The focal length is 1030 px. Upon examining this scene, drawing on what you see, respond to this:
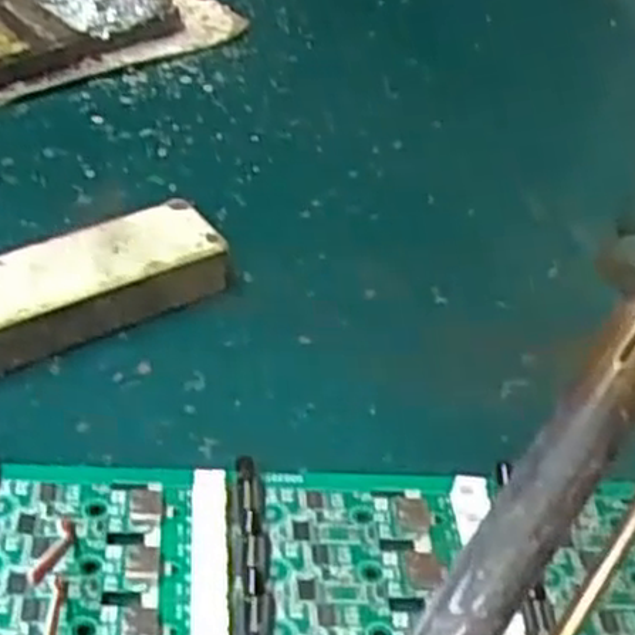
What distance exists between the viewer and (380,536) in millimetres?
246

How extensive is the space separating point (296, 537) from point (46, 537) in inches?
2.27

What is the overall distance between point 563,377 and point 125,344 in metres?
0.124

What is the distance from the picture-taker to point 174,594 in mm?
226

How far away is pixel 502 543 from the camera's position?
0.565ft

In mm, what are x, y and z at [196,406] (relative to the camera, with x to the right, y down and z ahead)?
(-32, 24, 275)

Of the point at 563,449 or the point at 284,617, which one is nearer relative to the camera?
the point at 563,449

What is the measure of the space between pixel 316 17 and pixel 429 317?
0.198 meters

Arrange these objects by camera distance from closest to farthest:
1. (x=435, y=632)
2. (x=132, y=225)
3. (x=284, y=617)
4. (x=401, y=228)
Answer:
(x=435, y=632), (x=284, y=617), (x=132, y=225), (x=401, y=228)

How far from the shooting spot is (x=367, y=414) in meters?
0.281

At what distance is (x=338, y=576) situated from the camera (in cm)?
23.6

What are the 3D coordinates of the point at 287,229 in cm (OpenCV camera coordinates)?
(-1.0, -2.9, 33.9)

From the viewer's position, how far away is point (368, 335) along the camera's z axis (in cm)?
30.8

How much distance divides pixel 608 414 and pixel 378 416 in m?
0.113

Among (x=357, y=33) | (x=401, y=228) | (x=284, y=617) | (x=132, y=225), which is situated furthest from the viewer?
(x=357, y=33)

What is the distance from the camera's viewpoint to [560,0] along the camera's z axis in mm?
497

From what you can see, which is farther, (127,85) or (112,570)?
(127,85)

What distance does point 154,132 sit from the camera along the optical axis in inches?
14.59

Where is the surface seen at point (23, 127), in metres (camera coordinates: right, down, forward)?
(-0.105, -0.068, 0.363)

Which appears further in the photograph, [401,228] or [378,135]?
[378,135]

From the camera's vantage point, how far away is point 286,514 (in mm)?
246

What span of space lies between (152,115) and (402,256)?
0.113 meters

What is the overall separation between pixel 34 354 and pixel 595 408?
159 mm
